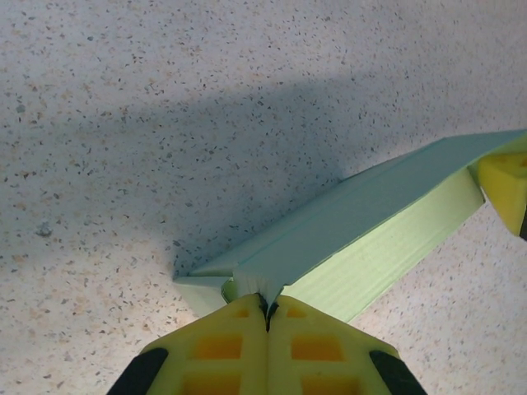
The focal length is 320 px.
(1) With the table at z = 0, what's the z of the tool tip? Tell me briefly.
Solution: I'd estimate 0.122 m.
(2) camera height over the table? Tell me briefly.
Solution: It's 0.211 m up.
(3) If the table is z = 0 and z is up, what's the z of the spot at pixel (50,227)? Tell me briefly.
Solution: It's 0.000 m up.
